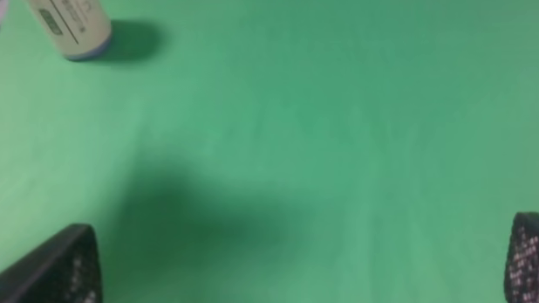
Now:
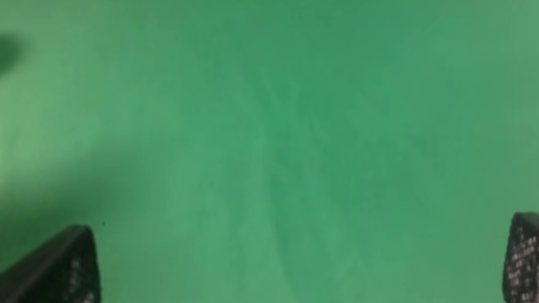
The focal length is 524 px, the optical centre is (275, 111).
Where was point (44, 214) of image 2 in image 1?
[168, 204]
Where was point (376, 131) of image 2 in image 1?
[495, 191]
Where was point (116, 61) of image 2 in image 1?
[247, 65]
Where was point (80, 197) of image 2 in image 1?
[201, 195]
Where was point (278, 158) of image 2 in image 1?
[389, 198]
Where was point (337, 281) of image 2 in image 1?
out of view
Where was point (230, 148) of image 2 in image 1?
[343, 177]
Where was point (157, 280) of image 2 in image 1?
[260, 293]
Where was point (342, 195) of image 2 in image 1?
[449, 252]
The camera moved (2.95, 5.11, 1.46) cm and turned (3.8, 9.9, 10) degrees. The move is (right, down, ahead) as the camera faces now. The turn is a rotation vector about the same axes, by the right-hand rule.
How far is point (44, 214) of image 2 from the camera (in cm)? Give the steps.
In image 1: (168, 204)
Lens distortion: small
Corrected for the turn = (168, 204) rotated by (-3.8, -9.9, -10) degrees = (90, 273)
Shift in y = 273 - 214 = 59 px
Pixels from centre = 273 - 111 = 162 px
Depth = (focal length · move down - pixels from centre · move ahead) / shift = (524 · 5.11 - 162 · 1.46) / 59 = (2677.64 - 236.52) / 59 = 2441.12 / 59 = 41.4 cm
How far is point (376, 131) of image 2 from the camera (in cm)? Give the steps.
In image 1: (495, 191)
Lens distortion: small
Corrected for the turn = (495, 191) rotated by (-3.8, -9.9, -10) degrees = (409, 191)
Shift in y = 191 - 131 = 60 px
Pixels from centre = 191 - 111 = 80 px
Depth = (focal length · move down - pixels from centre · move ahead) / shift = (524 · 5.11 - 80 · 1.46) / 60 = (2677.64 - 116.8) / 60 = 2560.84 / 60 = 42.7 cm
